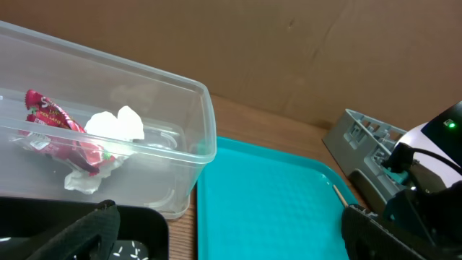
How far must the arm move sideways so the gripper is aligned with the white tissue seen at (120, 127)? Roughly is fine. 149 millimeters left
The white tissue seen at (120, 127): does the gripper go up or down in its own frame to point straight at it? down
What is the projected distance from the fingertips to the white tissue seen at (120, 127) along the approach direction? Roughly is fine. 214 millimeters
